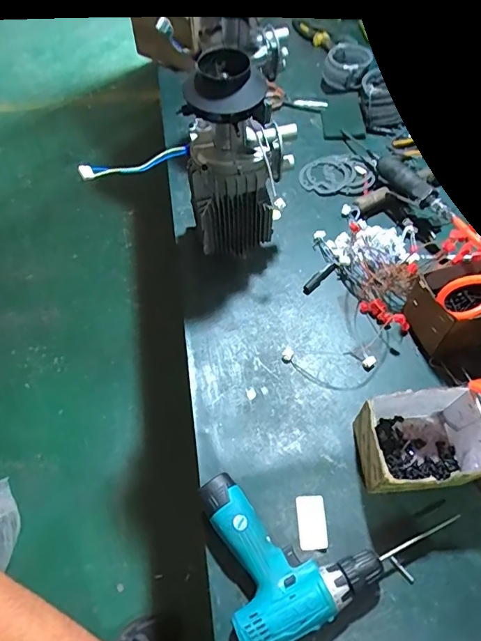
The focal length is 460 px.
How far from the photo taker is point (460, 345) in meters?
0.695

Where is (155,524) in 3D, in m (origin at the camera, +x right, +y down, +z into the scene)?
(-0.231, 0.559, 1.249)

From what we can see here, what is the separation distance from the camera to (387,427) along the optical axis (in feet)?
2.195

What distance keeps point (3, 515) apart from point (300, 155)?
1.134m

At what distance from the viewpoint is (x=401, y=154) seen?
3.193 feet

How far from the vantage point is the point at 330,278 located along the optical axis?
0.818 m

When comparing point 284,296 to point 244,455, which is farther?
point 284,296

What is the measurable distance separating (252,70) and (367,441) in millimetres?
502

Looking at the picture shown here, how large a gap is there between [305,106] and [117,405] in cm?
100.3

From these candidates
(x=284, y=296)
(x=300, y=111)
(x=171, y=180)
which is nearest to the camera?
(x=284, y=296)

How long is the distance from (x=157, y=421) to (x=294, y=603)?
93.4 cm

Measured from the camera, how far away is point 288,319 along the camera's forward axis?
0.779 meters

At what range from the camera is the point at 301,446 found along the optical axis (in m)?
0.661

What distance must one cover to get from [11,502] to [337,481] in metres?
0.925

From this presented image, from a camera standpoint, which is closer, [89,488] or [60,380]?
[89,488]

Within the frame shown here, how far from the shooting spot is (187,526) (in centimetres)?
124.3

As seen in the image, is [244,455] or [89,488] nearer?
[244,455]

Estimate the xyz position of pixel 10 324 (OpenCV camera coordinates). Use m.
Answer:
(-0.793, 0.013, 1.575)

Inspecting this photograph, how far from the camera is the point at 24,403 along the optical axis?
1.483m

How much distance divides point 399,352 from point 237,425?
0.941 feet

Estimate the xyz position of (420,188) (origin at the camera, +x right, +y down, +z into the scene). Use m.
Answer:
(0.315, -0.232, 0.802)

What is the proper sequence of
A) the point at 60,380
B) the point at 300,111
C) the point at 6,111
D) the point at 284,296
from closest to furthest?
the point at 284,296
the point at 300,111
the point at 60,380
the point at 6,111

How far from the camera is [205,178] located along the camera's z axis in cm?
66.4
